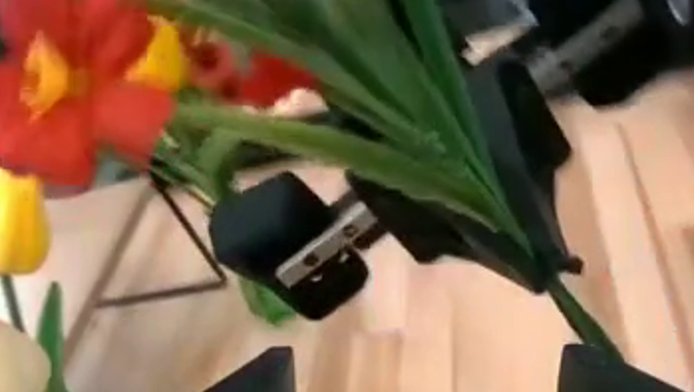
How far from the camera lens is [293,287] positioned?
0.255 metres

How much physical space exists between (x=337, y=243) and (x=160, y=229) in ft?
1.962

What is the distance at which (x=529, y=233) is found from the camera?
188mm

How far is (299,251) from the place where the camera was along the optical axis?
253 millimetres

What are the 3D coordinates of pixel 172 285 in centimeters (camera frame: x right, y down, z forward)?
(-19.3, 10.0, 71.4)

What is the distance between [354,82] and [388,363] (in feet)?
1.330

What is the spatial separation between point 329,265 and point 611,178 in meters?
0.432

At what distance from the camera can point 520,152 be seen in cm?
20.6

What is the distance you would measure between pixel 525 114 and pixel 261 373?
15.8 cm

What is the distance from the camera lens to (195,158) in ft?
1.532

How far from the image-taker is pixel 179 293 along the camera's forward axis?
69.6cm

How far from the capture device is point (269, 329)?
1.995 ft

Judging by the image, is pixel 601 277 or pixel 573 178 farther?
pixel 573 178

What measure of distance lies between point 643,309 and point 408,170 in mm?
388

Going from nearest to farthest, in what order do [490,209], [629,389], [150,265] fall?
[629,389] → [490,209] → [150,265]

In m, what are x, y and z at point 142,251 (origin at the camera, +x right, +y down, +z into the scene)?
(-0.246, 0.068, 0.784)

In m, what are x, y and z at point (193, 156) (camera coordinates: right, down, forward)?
(-0.108, -0.027, 0.465)

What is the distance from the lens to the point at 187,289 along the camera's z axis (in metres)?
0.698

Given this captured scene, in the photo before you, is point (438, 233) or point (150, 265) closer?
point (438, 233)

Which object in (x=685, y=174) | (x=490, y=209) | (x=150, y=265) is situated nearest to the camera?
(x=490, y=209)

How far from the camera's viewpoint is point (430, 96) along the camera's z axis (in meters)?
0.168

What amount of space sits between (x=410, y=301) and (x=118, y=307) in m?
0.343

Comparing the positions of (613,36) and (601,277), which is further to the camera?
(601,277)
